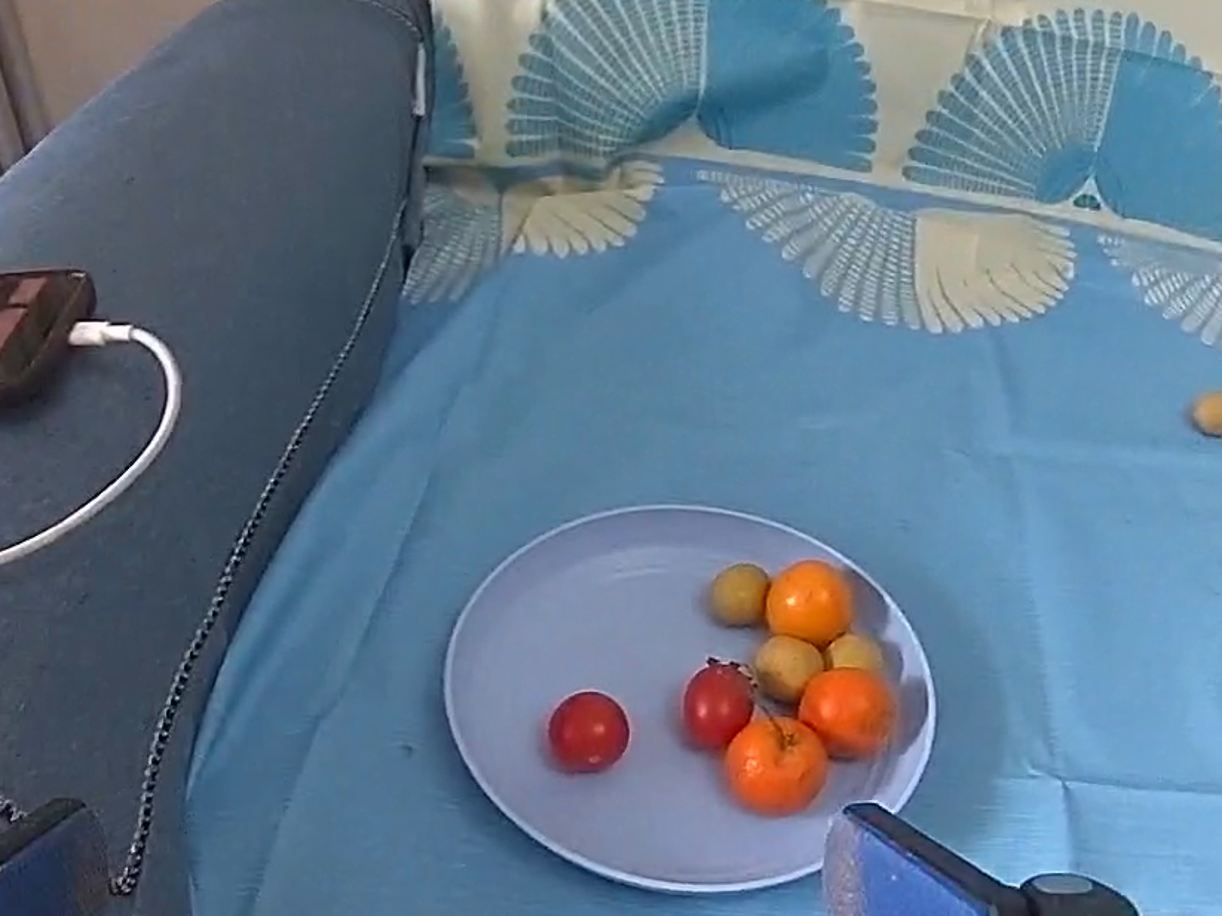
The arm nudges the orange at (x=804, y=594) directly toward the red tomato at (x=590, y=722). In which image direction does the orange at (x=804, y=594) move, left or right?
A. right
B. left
B. left
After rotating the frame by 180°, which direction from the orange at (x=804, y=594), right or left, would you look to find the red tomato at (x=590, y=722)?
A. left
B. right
B. right
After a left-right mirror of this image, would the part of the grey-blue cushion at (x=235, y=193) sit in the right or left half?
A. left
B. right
B. right
